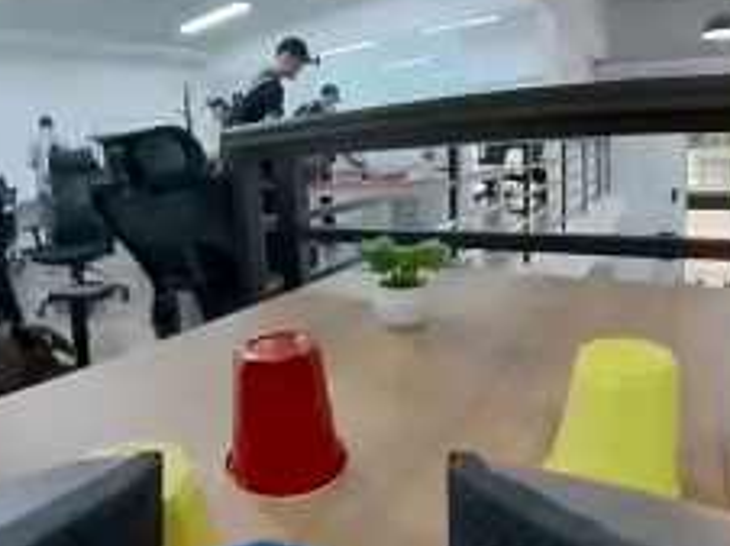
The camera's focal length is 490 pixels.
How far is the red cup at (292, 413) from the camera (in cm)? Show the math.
Physical size ≈ 5.3 cm
Edge pixels: (234, 413), (331, 413)
Apparent size = 331 - 234 = 97 px
Distance = focal length * physical size / apparent size = 490 * 5.3 / 97 = 26.8 cm
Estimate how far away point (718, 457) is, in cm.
21.5
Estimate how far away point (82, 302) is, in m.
1.133
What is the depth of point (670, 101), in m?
0.563
